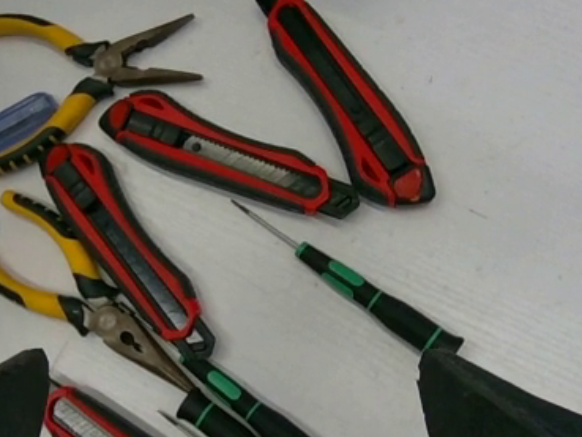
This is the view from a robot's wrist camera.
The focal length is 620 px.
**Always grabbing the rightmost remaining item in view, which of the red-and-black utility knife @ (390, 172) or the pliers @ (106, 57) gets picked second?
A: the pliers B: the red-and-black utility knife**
A

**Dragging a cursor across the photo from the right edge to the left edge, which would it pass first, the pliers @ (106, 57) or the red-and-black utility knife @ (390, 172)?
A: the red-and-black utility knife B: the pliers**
A

